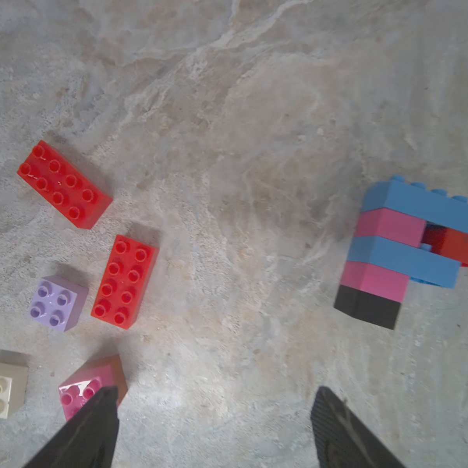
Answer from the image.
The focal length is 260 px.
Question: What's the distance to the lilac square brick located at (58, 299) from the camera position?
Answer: 204 mm

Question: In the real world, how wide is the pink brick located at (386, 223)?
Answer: 19 mm

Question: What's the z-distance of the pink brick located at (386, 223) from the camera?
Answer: 188 mm

